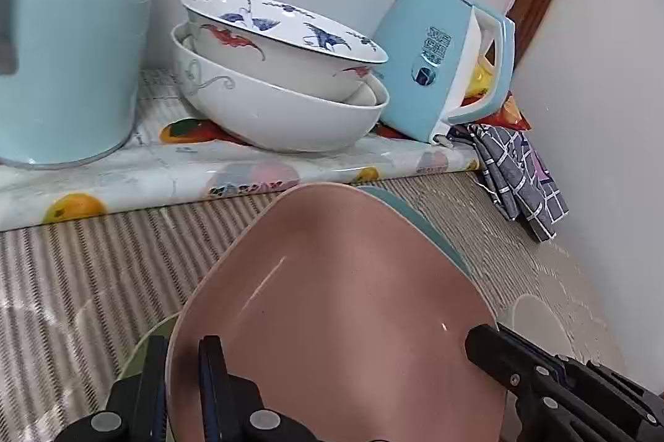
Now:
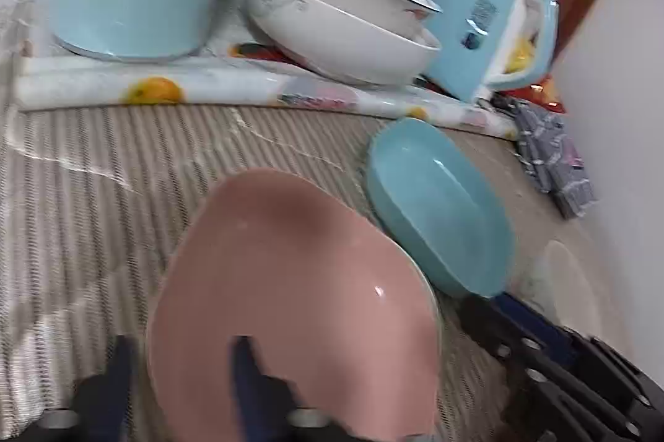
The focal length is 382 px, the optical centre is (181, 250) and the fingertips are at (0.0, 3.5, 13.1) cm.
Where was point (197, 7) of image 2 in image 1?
[120, 95]
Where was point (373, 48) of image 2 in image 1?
[311, 119]
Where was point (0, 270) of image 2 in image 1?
out of view
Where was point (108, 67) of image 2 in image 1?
[29, 181]
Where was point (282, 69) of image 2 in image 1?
[216, 153]
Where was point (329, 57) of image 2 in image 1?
[267, 133]
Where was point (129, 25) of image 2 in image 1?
[48, 129]
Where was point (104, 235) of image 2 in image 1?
[33, 377]
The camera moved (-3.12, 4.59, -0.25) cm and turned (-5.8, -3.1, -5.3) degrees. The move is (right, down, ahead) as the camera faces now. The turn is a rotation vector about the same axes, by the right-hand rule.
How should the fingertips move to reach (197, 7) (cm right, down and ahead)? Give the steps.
In image 1: (120, 95)
Lens distortion: too large to triangulate
Depth ≈ 23.3 cm
Right of the camera ≈ 1.2 cm
Down from the camera ≈ -17.4 cm
Offset = (right, down, depth) - fingertips = (1.2, -17.4, 23.3) - (0.0, 3.5, 13.1) = (1.2, -20.9, 10.2) cm
Between the fingers? no
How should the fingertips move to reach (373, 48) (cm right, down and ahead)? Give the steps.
In image 1: (311, 119)
Lens distortion: too large to triangulate
Depth ≈ 22.8 cm
Right of the camera ≈ 14.3 cm
Down from the camera ≈ -15.0 cm
Offset = (right, down, depth) - fingertips = (14.3, -15.0, 22.8) - (0.0, 3.5, 13.1) = (14.3, -18.5, 9.7) cm
Between the fingers? no
